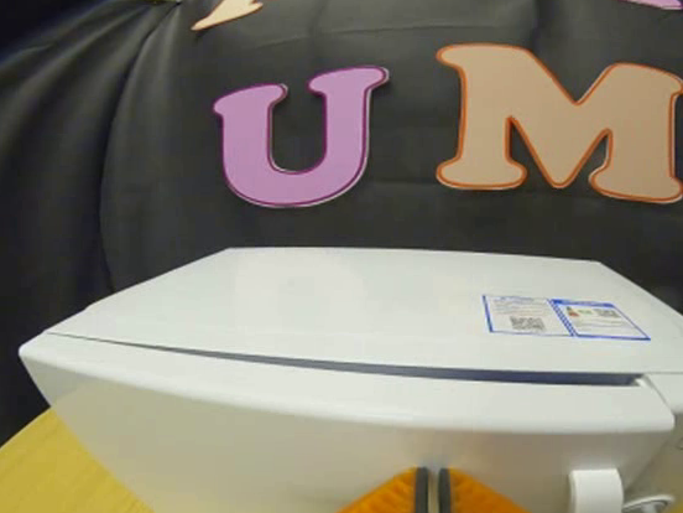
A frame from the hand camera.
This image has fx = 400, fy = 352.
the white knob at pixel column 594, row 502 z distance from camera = 9 centimeters.
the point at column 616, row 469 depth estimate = 10 centimeters.
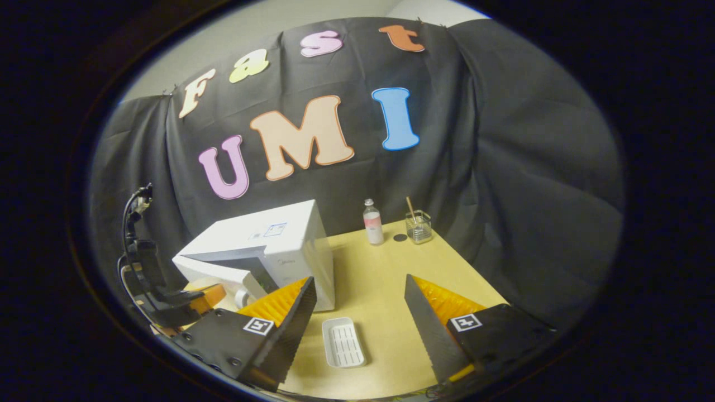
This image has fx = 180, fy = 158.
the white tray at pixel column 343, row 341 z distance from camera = 28 centimeters.
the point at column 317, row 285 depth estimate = 33 centimeters.
